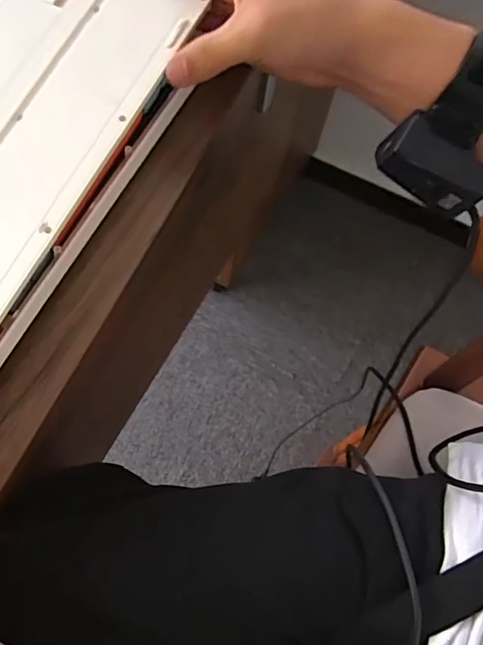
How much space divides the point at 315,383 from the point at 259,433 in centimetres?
17.2

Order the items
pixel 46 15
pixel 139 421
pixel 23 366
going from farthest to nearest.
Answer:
pixel 139 421 → pixel 46 15 → pixel 23 366

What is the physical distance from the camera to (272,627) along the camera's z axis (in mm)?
327

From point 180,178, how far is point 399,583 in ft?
1.045

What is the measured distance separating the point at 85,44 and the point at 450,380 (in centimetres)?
46.5

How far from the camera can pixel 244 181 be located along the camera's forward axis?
0.777 meters

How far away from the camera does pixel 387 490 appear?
38.4cm

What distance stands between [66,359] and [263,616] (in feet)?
0.751

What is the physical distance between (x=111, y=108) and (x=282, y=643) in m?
0.374

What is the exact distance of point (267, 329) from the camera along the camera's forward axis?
121.0cm

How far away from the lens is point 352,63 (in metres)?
0.381

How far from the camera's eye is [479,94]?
38.3cm

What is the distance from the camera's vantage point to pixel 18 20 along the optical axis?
0.372 meters

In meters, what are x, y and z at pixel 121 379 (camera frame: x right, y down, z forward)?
(-0.153, 0.077, 0.620)

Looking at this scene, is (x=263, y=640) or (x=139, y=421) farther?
(x=139, y=421)

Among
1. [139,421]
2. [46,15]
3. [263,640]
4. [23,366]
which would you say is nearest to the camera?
[23,366]

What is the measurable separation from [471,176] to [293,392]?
0.784 meters

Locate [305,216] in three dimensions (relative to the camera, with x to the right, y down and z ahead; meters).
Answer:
(0.130, -0.214, 1.339)

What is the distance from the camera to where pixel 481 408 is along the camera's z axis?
584 millimetres

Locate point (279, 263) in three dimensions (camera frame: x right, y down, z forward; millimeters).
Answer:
(73, -110, 1295)

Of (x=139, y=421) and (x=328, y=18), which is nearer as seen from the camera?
(x=328, y=18)

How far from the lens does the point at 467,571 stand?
0.342 m
